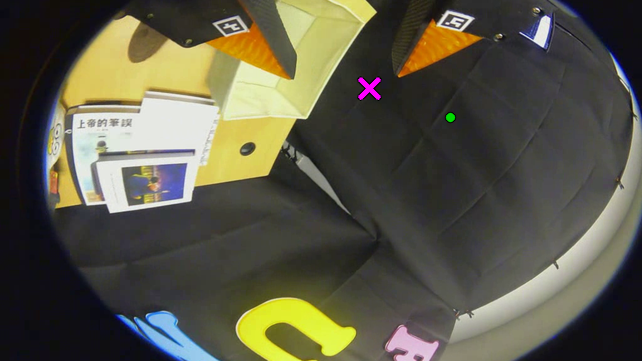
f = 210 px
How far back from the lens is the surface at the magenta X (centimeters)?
80.1 cm.

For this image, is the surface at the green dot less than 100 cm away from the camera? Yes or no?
Yes.

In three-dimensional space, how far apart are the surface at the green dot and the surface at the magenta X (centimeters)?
38.2 cm.

